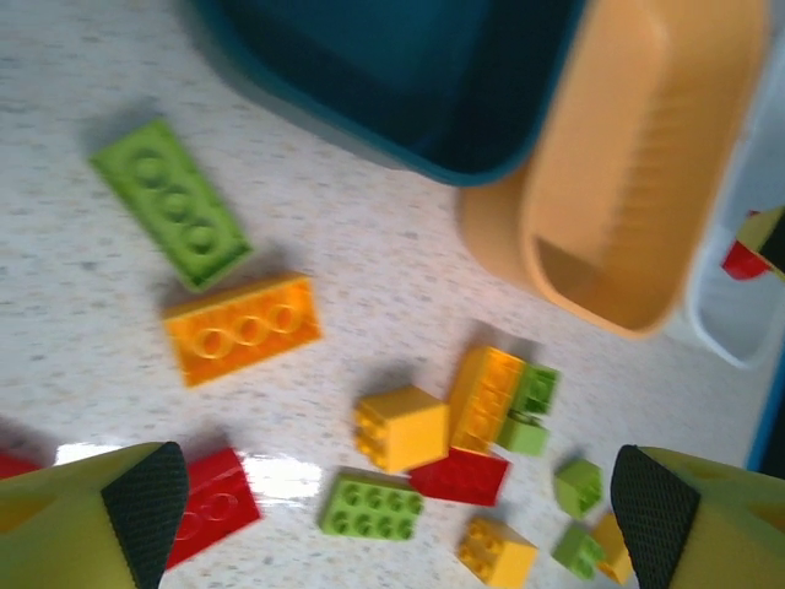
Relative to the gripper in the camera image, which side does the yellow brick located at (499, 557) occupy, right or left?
right
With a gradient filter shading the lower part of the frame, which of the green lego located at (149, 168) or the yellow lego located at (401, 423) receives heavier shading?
the yellow lego
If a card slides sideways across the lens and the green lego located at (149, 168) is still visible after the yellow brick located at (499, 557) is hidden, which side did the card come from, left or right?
right
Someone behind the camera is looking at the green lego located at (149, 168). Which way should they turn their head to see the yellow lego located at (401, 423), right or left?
right
